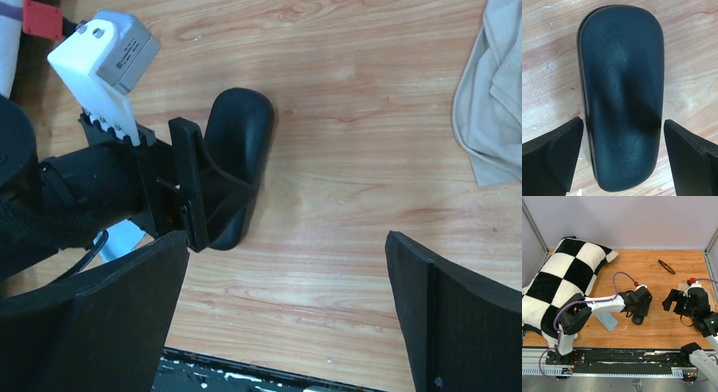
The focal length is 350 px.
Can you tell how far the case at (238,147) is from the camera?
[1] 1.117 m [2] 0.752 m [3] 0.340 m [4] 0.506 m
3

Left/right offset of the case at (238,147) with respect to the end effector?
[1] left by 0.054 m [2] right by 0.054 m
1

